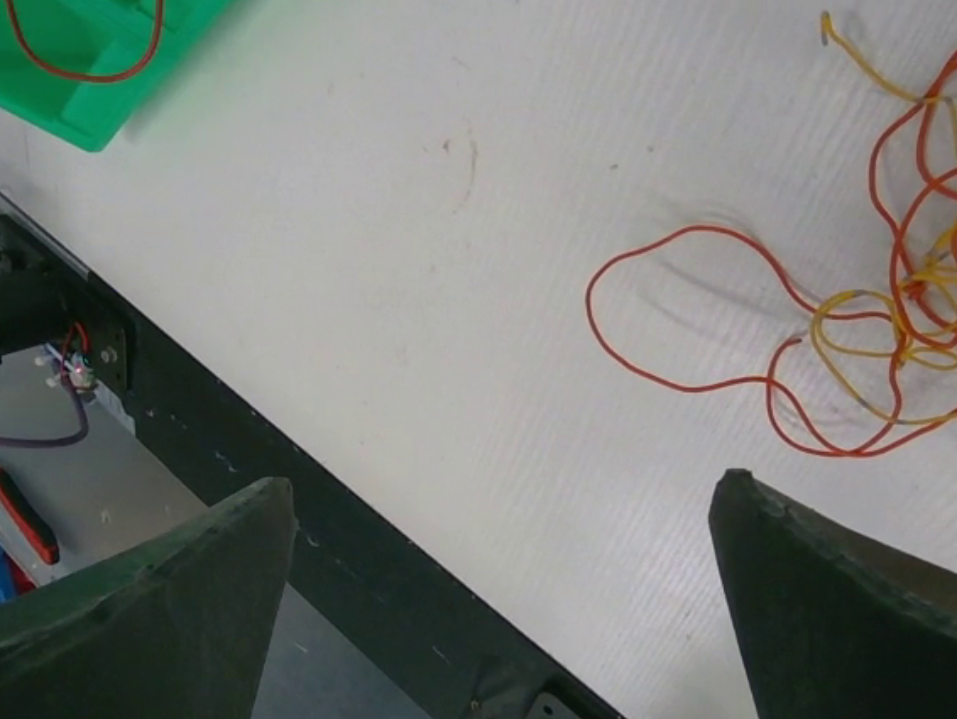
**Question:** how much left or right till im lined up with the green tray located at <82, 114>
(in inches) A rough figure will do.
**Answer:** left by 10

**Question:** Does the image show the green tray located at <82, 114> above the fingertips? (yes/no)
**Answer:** Yes

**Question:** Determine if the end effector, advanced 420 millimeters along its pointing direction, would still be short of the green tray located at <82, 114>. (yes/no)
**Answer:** No

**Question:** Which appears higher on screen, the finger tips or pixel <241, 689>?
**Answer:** The finger tips

